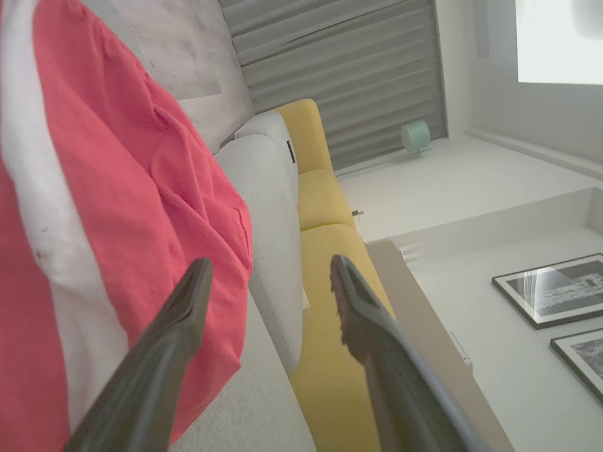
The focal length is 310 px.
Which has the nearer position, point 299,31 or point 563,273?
point 563,273

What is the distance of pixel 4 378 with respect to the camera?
106mm

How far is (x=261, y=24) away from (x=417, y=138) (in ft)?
6.543

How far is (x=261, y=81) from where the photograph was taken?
3460 mm

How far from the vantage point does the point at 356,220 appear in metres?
2.499

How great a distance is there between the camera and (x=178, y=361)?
6.9cm

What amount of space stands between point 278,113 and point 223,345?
2898 millimetres

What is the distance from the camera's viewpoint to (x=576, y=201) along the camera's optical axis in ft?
6.795

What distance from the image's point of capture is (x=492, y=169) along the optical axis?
2.691 meters

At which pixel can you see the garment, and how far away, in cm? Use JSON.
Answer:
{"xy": [118, 188], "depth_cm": 13.2}

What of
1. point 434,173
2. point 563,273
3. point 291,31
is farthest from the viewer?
point 291,31

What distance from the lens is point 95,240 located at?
122 millimetres

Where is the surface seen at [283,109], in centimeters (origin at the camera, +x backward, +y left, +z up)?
(-285.3, 16.8, 106.5)

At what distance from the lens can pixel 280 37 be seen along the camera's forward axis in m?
3.288

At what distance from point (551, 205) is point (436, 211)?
0.668 metres

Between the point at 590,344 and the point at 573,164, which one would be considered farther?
the point at 573,164

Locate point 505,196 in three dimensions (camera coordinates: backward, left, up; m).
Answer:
(-2.233, -1.389, 0.202)

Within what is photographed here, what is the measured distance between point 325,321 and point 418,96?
332.5cm
